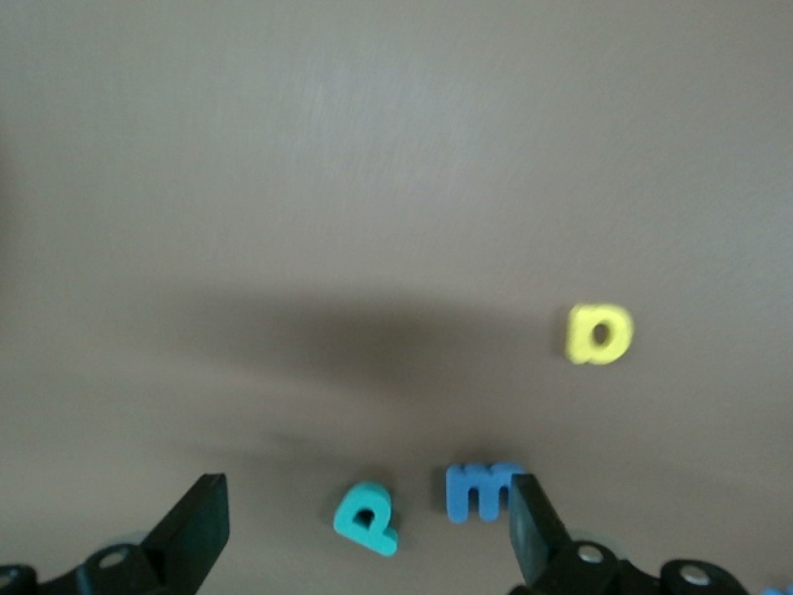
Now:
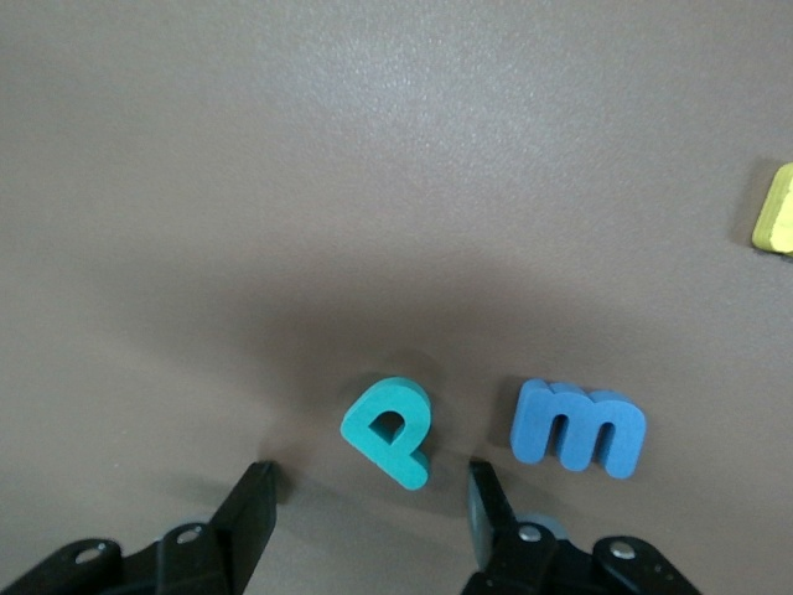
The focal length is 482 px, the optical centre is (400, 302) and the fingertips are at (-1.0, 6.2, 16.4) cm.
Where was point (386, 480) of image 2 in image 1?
[370, 553]
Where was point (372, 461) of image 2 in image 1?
[358, 543]
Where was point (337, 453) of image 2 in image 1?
[333, 543]
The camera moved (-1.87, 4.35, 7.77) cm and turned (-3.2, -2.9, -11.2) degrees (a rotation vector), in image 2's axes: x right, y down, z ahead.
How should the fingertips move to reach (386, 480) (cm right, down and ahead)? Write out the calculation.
Match in image 1: (370, 553)
Lens distortion: small
Corrected for the turn = (370, 553) rotated by (3.2, 2.9, 11.2) degrees = (351, 511)
Parallax in x = 351 - 386 = -35 px
Pixels from centre = 351 - 400 = -49 px
Depth = (focal length * move right - pixels from centre * move ahead) / parallax = (482 * (-1.87) - (-49) * 7.77) / (-35) = (-901.34 - (-380.73)) / (-35) = -520.61 / (-35) = 14.9 cm
Right of the camera = (x - centre x) * depth / focal length = (386 - 400) * 14.9 / 482 = -0.4 cm
Down from the camera = (y - centre y) * depth / focal length = (480 - 302) * 14.9 / 482 = 5.5 cm
From the fingertips = (right, down, depth) - fingertips = (-0.4, 5.5, 14.9) - (-1.0, 6.2, 16.4) = (0.6, -0.7, -1.5) cm
Is that point where the fingertips would close? yes
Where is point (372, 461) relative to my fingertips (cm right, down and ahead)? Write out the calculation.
Match in image 1: (358, 543)
Lens distortion: small
Corrected for the turn = (358, 543) rotated by (3.2, 2.9, 11.2) degrees = (341, 499)
Parallax in y = 499 - 461 = 38 px
Pixels from centre = 499 - 302 = 197 px
Depth = (focal length * move down - pixels from centre * move ahead) / parallax = (482 * 4.35 - 197 * 7.77) / 38 = (2096.7 - 1530.69) / 38 = 566.01 / 38 = 14.9 cm
Right of the camera = (x - centre x) * depth / focal length = (372 - 400) * 14.9 / 482 = -0.9 cm
Down from the camera = (y - centre y) * depth / focal length = (461 - 302) * 14.9 / 482 = 4.9 cm
From the fingertips = (right, down, depth) - fingertips = (-0.9, 4.9, 14.9) - (-1.0, 6.2, 16.4) = (0.1, -1.3, -1.5) cm
Is that point where the fingertips would close? maybe
